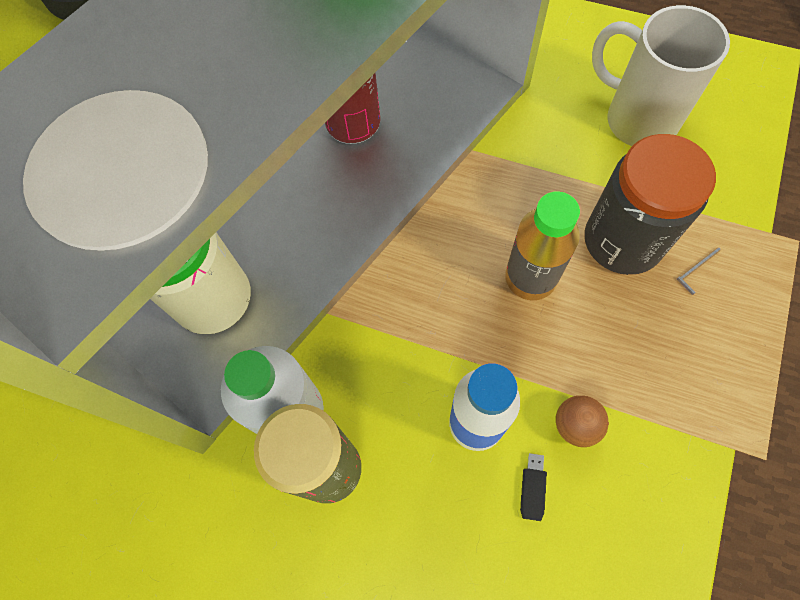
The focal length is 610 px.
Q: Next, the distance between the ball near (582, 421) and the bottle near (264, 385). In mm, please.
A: ~235 mm
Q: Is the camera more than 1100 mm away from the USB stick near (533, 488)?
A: no
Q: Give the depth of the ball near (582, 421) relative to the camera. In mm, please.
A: ~458 mm
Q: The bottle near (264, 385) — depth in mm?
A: ~389 mm
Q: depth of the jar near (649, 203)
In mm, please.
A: ~437 mm
